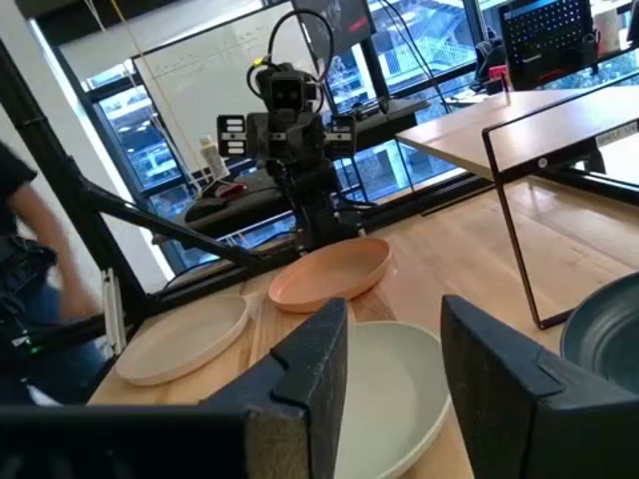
i need the depth for point (495, 40)
Tell me briefly. Answer: The distance from the camera to point (495, 40) is 263.8cm.
What depth does the camera see point (575, 262) at? Tell me briefly. Answer: From the viewpoint of this photo, point (575, 262) is 42.8cm away.
Is point (543, 48) at less than 500cm from the camera? Answer: Yes
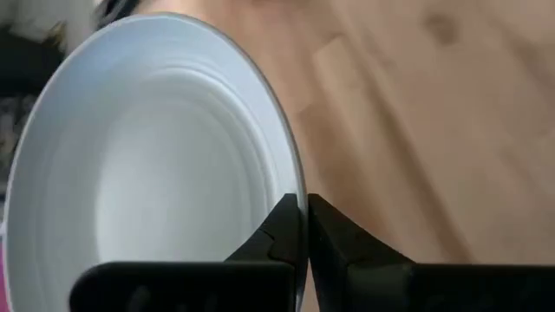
i need the depth for point (305, 198)
Tell me briefly. Answer: The distance from the camera to point (305, 198) is 9.8cm.
What depth does the camera see point (68, 247) at? Tell me briefly. Answer: From the viewpoint of this photo, point (68, 247) is 17.0cm away.
Is point (532, 201) at less than 10cm from the camera? Answer: No
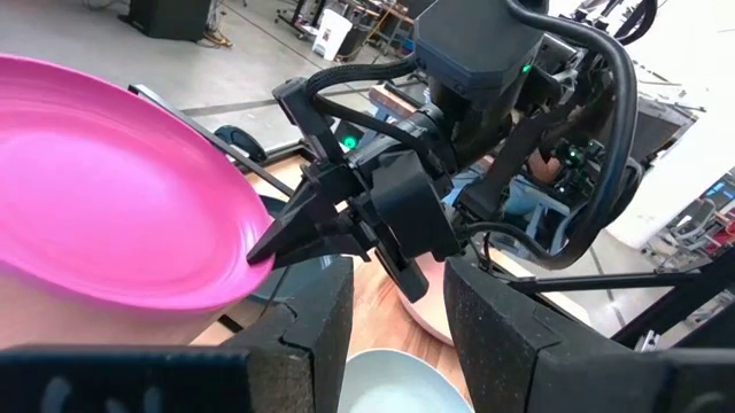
i need the depth for point (674, 116)
Tell me briefly. Answer: The distance from the camera to point (674, 116) is 413.5cm.
What depth does the camera see point (609, 259) at? Tell me briefly. Answer: From the viewpoint of this photo, point (609, 259) is 382.0cm away.
Is point (509, 59) at less than 8cm from the camera? Answer: No
